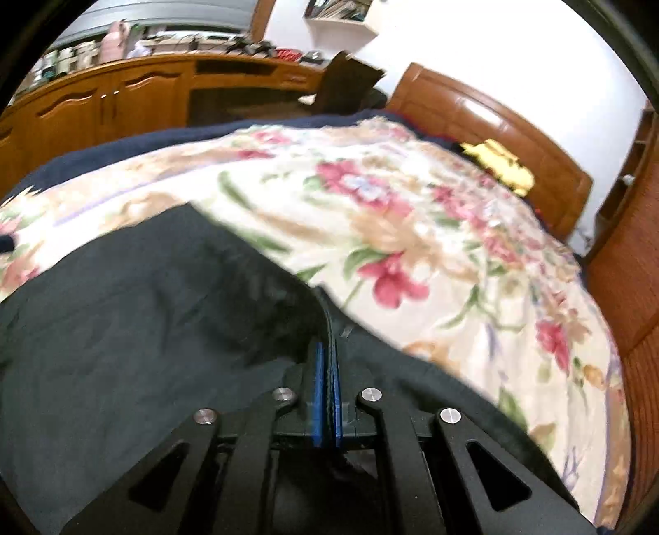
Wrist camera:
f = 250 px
For point [384, 87] versus point [477, 255], closer to the camera is point [477, 255].
The camera depth at point [191, 266] is 214 millimetres.
From the lens, point [493, 115] is about 1030 millimetres away.
The image puts point [475, 159] at a depth of 1047 millimetres.
Looking through the camera, point [494, 396] is about 224 millimetres away.
In camera coordinates, point [201, 105] has a depth of 885 millimetres.
A string stretched from point [494, 396] to point [384, 87] would measure 1816 millimetres.
